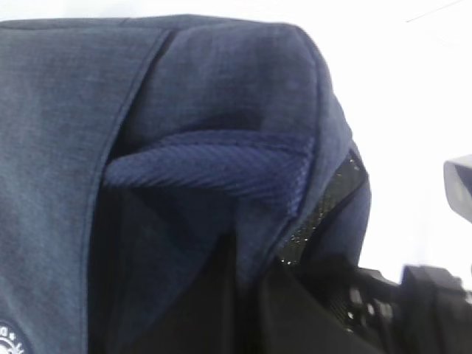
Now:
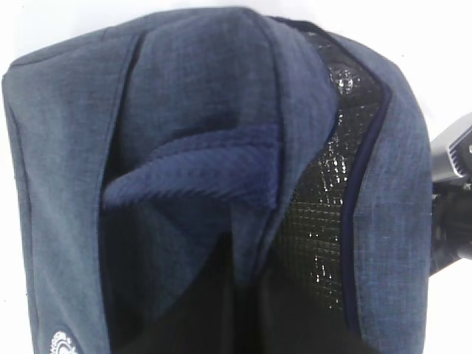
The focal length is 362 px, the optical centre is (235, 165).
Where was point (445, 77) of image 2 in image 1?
[368, 90]
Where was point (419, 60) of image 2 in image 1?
[343, 72]
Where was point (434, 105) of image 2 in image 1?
[357, 115]
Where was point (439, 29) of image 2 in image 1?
[363, 45]
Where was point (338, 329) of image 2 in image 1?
on the gripper
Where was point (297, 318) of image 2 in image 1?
on the gripper
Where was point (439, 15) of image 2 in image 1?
[363, 32]
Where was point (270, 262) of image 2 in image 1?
on the gripper
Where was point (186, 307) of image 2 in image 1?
on the gripper
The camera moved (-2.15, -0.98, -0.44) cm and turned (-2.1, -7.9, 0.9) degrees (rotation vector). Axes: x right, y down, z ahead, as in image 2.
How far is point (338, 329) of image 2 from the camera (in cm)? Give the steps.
Same point in image 1: it moves with the camera, so can't triangulate
Depth by eye ≈ 6.9 cm
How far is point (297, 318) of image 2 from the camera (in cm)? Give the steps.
Same point in image 1: it moves with the camera, so can't triangulate
Depth by eye ≈ 7.2 cm
